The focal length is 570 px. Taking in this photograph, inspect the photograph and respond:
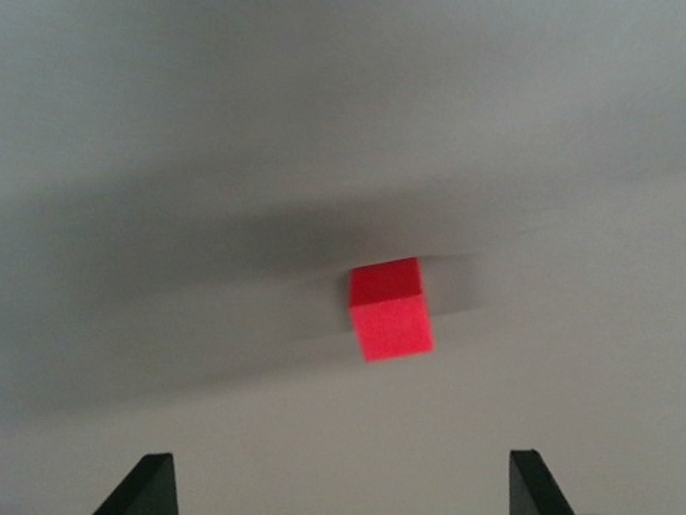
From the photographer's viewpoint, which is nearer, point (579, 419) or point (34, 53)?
point (34, 53)

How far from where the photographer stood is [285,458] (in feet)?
1.219

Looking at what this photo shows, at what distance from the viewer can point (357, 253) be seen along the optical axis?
29.0 centimetres

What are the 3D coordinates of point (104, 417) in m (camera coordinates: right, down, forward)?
(-0.147, 0.099, 0.361)

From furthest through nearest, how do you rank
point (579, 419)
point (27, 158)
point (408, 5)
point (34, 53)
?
point (579, 419)
point (27, 158)
point (34, 53)
point (408, 5)

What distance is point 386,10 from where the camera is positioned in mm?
230

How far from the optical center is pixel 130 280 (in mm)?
306

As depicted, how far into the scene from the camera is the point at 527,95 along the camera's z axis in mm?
243

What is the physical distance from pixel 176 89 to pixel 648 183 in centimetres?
22.2

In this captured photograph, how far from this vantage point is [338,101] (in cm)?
25.0

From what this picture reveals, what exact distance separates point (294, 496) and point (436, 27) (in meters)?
0.313

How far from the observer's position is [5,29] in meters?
0.244

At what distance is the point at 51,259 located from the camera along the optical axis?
0.991ft

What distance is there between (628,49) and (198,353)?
0.267m

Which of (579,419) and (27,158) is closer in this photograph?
(27,158)

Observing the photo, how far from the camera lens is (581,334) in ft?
1.010

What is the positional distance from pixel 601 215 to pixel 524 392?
120 millimetres

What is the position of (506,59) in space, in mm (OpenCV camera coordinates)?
(70, -85, 236)

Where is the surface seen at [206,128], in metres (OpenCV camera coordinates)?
(-0.061, -0.059, 0.260)

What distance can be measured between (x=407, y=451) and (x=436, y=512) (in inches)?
2.65

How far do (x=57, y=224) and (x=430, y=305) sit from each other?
0.194 metres

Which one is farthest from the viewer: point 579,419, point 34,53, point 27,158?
point 579,419
